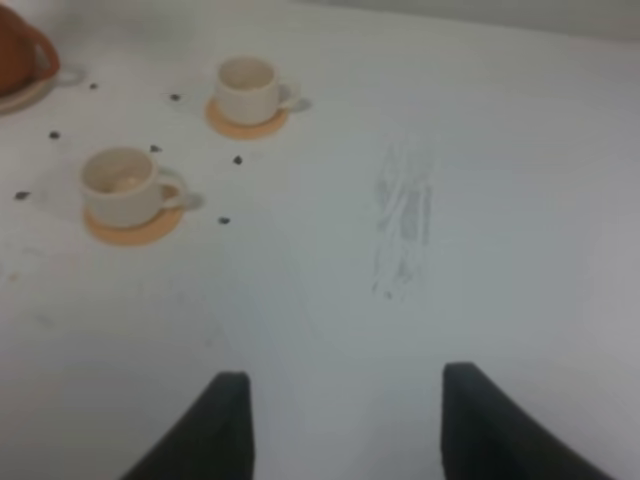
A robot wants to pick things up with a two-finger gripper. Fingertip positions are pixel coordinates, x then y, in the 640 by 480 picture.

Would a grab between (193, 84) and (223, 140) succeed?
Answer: No

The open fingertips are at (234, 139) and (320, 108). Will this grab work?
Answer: No

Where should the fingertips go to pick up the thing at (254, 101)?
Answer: [[221, 123], [306, 94]]

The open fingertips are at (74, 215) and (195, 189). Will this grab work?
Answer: Yes

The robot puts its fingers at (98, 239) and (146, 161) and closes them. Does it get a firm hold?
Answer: Yes

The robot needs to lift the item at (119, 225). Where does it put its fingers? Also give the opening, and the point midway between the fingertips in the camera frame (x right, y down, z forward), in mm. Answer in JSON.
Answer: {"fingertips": [[70, 209], [190, 184]], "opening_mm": 89, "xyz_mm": [-144, -34, 463]}

